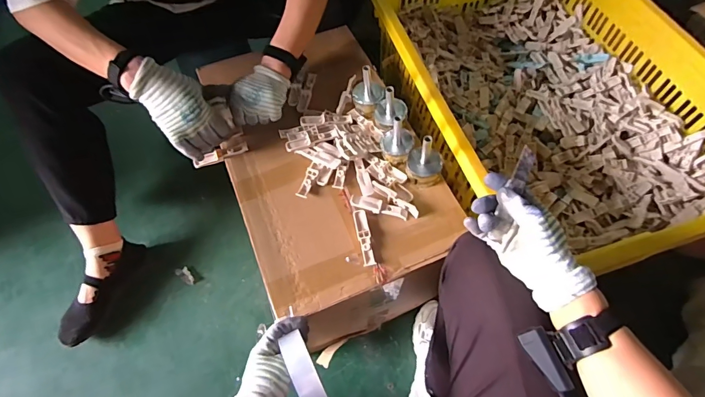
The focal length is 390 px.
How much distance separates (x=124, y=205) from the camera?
3.415 ft

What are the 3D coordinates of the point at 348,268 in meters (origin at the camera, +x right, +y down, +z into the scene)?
(-0.007, 0.113, 0.634)

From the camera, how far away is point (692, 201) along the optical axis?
30.04 inches

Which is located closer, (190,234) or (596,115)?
(596,115)

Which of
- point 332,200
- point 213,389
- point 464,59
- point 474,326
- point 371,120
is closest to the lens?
point 474,326

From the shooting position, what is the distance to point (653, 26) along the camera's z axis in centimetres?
88.5

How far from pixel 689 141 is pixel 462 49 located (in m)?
0.55

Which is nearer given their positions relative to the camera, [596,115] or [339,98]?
[339,98]

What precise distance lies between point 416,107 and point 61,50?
0.67 m

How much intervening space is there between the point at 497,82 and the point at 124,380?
1.09 metres

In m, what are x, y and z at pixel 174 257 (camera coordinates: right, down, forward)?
(-0.455, 0.151, 1.000)

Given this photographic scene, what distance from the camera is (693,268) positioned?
0.97 meters

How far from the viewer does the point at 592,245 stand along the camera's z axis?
781 millimetres

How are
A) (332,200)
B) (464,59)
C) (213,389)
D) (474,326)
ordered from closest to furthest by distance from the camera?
1. (474,326)
2. (332,200)
3. (213,389)
4. (464,59)

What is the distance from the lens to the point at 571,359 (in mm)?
431

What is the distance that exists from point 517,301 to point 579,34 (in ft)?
2.91

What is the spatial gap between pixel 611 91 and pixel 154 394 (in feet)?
4.09

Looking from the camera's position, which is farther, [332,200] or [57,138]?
[57,138]

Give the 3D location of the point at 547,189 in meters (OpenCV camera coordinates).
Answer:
(0.422, -0.020, 0.849)

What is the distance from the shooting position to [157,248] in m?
1.00

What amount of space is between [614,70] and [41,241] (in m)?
1.51

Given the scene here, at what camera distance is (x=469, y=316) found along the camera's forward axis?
52.9cm

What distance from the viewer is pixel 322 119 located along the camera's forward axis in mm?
764
